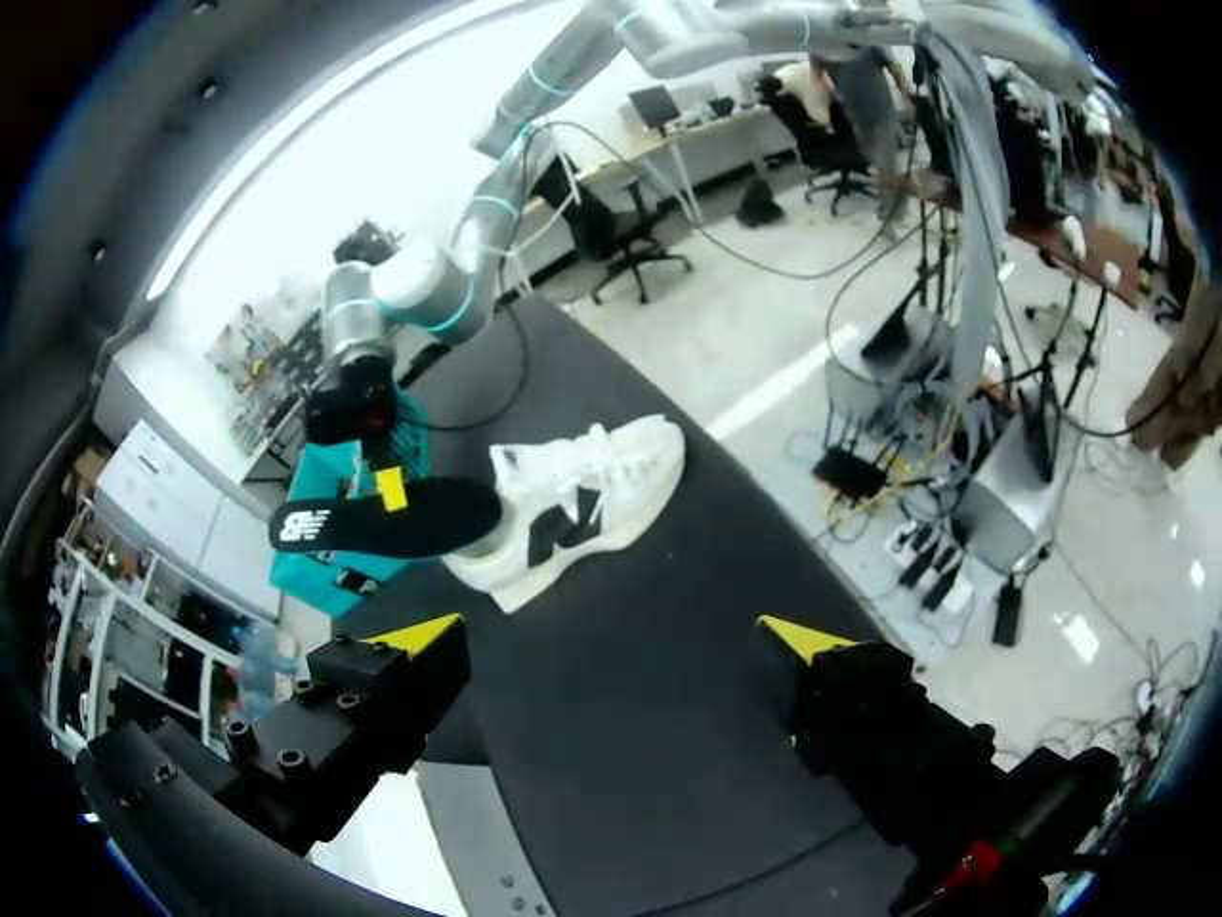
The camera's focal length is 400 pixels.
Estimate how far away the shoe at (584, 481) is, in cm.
42.4
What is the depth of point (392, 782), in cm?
25.1
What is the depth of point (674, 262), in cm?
240.6
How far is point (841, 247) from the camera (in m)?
1.827
